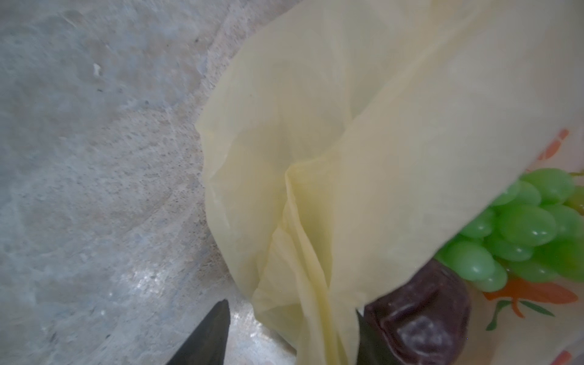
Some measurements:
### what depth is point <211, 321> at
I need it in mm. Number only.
78

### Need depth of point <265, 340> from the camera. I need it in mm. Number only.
115

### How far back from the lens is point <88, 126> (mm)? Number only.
91

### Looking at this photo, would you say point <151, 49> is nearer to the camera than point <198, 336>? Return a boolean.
False

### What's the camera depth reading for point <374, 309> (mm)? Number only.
90

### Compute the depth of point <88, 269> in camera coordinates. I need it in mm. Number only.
93

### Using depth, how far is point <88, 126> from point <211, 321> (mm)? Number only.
95

